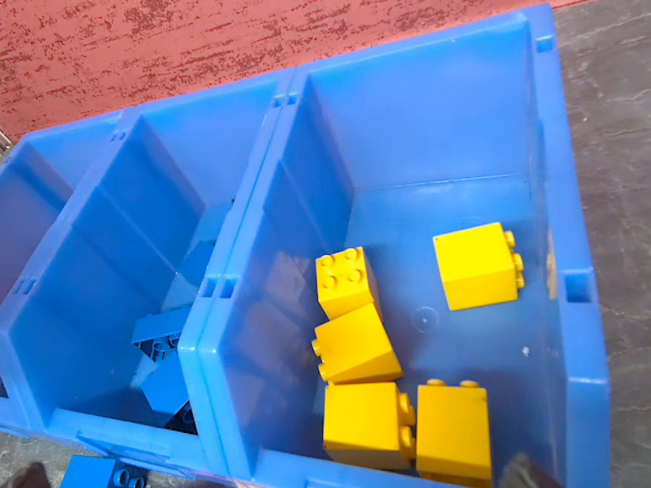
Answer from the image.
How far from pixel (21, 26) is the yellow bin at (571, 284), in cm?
Roughly 70.6 centimetres
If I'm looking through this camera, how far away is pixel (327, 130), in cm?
Roughly 32.9 centimetres
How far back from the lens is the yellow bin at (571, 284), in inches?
Roughly 6.7 inches
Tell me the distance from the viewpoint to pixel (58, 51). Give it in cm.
Roughly 59.7 centimetres
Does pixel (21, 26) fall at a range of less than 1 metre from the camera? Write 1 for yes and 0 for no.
1
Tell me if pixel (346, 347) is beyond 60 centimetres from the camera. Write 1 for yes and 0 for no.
0
